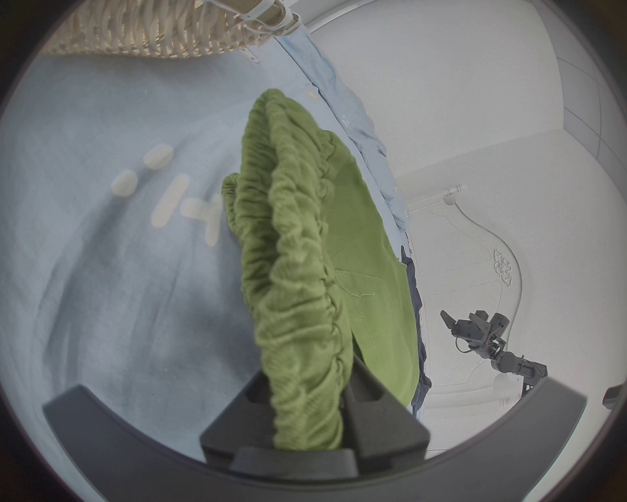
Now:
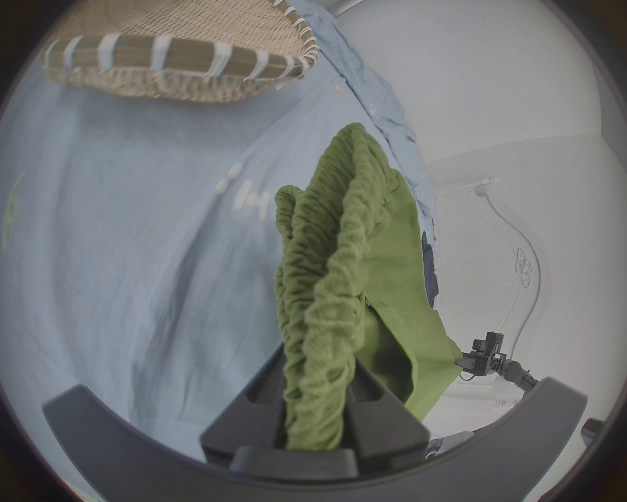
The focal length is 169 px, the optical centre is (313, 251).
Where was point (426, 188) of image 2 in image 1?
[400, 201]
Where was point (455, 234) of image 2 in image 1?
[430, 244]
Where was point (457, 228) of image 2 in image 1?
[431, 238]
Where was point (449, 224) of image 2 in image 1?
[422, 235]
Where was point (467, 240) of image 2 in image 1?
[442, 249]
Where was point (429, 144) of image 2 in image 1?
[395, 160]
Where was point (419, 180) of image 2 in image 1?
[393, 194]
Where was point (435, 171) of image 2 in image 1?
[402, 185]
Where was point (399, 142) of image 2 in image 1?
[372, 155]
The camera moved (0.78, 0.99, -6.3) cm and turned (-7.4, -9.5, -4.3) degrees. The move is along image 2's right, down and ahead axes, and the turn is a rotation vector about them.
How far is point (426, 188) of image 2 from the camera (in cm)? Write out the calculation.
In image 1: (400, 201)
Lens distortion: too large to triangulate
Depth by eye ≈ 68.1 cm
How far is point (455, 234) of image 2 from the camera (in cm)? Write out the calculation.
In image 1: (430, 244)
Lens distortion: too large to triangulate
Depth by eye ≈ 90.4 cm
